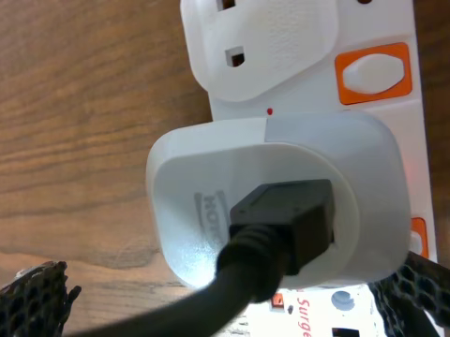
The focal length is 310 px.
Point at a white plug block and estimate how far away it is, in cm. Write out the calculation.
Pixel: (259, 40)
Opposite edges: (188, 51), (330, 51)
Size in the image = 330 − 188 = 142 px
Physical size ≈ 4.6 cm
Distance = focal length × physical size ÷ size in the image = 310 × 4.6 ÷ 142 = 10.0 cm
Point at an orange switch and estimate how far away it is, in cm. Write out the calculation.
Pixel: (361, 61)
Opposite edges: (337, 79), (409, 68)
Size in the image = √((409 − 337)² + (79 − 68)²) = 73 px
Physical size ≈ 2.1 cm
Distance = focal length × physical size ÷ size in the image = 310 × 2.1 ÷ 73 = 8.9 cm
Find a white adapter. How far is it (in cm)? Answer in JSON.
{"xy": [213, 159], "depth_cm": 7.9}
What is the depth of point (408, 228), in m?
0.066
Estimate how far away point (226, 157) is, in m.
0.077
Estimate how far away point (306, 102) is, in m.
0.097
